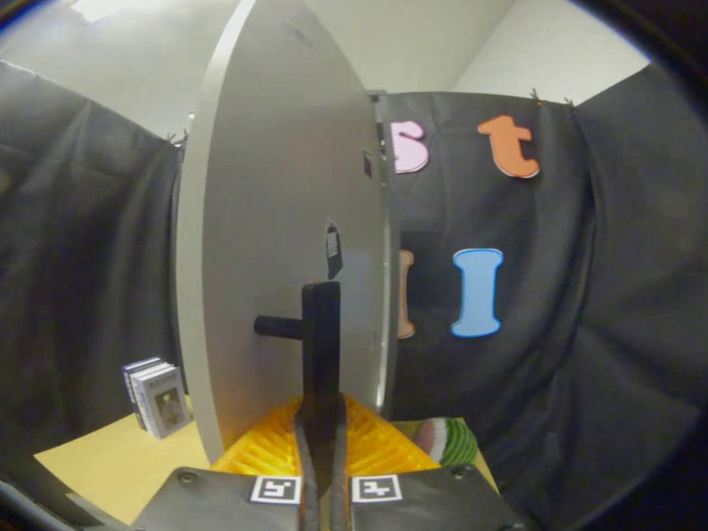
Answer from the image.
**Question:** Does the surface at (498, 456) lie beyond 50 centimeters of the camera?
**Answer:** Yes

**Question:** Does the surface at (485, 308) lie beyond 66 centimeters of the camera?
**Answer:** Yes

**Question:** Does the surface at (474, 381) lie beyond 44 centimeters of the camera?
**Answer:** Yes

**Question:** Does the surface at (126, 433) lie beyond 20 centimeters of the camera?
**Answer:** Yes

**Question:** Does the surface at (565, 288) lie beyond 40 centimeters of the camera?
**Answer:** Yes

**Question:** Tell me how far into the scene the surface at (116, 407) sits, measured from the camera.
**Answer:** 0.645 meters

